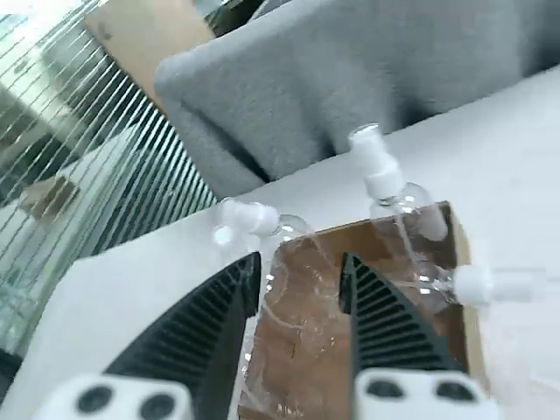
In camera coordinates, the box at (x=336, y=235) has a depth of 35.2 cm.
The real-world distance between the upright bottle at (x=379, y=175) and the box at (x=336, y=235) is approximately 12.1 cm.
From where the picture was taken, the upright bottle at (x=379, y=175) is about 24.0 cm away.
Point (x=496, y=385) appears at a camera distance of 24.5 cm.
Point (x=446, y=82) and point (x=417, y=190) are 23.3 cm apart.
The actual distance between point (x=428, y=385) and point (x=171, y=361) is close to 5.4 cm.
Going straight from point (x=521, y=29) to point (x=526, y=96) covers 7.1 cm.
